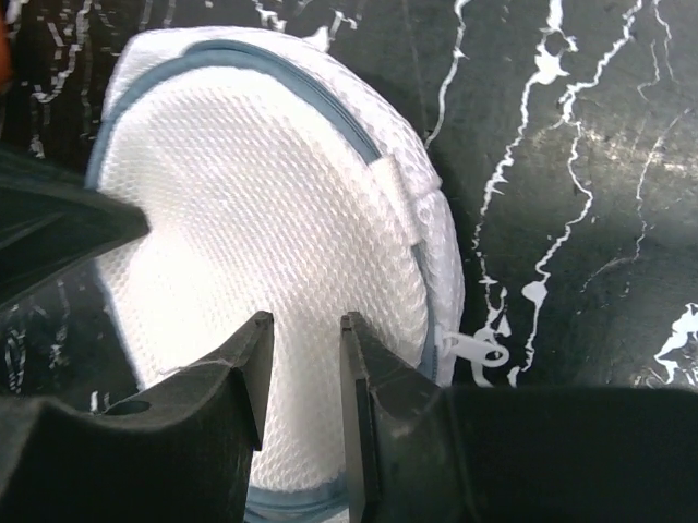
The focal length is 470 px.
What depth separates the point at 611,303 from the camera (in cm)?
14.3

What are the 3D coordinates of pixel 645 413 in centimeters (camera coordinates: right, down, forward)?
(2.1, 1.1, 3.4)

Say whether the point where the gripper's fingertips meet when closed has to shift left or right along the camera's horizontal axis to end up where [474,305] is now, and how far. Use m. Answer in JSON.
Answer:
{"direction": "right", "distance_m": 0.057}

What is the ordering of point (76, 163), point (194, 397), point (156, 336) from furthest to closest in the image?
point (76, 163) → point (156, 336) → point (194, 397)

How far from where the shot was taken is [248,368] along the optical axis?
0.329ft

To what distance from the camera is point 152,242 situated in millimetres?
205

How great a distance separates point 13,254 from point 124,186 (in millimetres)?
49

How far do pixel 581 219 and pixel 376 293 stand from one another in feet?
0.216

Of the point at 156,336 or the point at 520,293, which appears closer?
the point at 520,293

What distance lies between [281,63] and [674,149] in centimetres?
11.3

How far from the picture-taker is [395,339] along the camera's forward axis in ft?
0.459

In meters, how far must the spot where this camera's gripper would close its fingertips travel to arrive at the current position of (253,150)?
0.057

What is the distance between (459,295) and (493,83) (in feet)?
0.228

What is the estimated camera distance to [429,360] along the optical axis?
0.466 ft

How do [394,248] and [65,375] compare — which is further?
[65,375]

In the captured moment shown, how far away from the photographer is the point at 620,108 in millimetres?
139

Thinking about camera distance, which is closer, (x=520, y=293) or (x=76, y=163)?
(x=520, y=293)

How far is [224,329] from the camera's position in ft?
0.628

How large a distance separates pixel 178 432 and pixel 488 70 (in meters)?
0.145

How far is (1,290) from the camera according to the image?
177 mm

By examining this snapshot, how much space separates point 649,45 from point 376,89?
0.083 meters

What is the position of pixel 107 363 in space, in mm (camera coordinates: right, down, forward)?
(-136, 57, 259)

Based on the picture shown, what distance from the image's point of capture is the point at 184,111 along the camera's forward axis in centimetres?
15.9

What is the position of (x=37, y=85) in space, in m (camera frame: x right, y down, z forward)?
(-0.186, -0.105, 0.272)

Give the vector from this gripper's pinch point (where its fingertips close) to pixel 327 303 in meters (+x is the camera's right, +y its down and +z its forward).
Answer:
(0.007, -0.005, 0.008)

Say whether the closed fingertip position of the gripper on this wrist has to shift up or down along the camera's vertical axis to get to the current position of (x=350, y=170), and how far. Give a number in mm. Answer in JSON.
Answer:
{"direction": "up", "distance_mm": 44}

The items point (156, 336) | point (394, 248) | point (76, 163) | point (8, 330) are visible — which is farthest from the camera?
point (8, 330)
